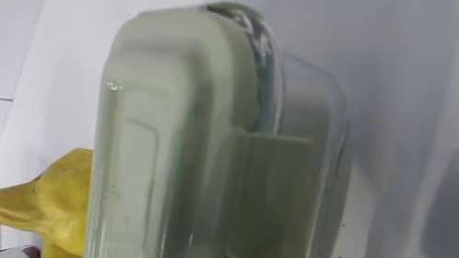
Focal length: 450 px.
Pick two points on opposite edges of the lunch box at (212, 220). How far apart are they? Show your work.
True size: about 9.7 cm
Edge pixels: (89, 208), (336, 233)
Size in the image = sqrt((336 - 89)^2 + (233 - 208)^2) = 248 px
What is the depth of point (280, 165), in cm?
11.5
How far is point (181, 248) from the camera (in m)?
0.123
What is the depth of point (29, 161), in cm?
62.2
